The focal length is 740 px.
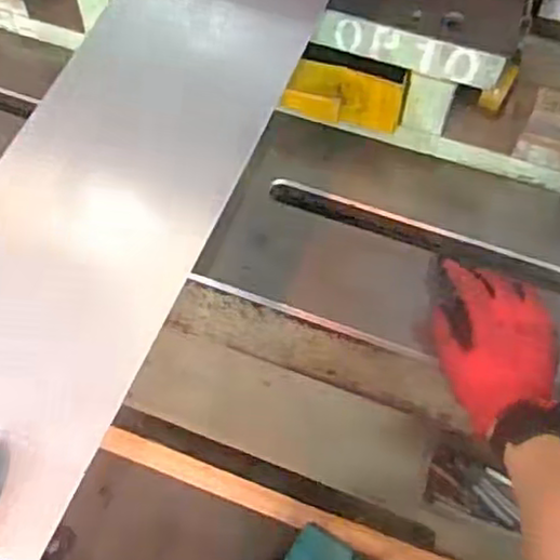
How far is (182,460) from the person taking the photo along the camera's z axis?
4.424 feet

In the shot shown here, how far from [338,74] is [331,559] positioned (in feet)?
2.874

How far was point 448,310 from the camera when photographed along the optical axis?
1.978 ft

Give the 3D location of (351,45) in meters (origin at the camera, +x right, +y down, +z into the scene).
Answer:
(0.062, -0.203, 0.651)

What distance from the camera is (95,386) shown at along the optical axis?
1.315ft

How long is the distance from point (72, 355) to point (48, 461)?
63mm

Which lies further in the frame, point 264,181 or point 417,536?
point 417,536

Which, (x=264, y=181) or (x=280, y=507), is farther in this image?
(x=280, y=507)

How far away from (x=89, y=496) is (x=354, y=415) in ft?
1.684

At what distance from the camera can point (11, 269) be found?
43.5 cm

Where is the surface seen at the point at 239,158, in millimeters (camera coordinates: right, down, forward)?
(-27, -80, 486)

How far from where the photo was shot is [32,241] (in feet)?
1.453

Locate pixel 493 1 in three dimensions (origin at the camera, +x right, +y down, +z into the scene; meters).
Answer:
(0.179, -0.233, 0.637)

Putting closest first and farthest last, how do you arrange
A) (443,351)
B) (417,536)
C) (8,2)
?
(443,351) → (8,2) → (417,536)

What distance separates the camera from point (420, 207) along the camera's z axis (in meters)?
0.728

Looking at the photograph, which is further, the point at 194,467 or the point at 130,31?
the point at 194,467

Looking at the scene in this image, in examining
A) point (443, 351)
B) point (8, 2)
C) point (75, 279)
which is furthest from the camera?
point (8, 2)

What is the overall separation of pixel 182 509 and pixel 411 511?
1.368ft

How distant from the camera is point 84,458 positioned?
378 mm

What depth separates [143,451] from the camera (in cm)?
133.8

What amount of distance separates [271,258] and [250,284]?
1.28 inches

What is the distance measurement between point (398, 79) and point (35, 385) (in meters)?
0.423

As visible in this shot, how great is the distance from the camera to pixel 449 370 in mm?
606
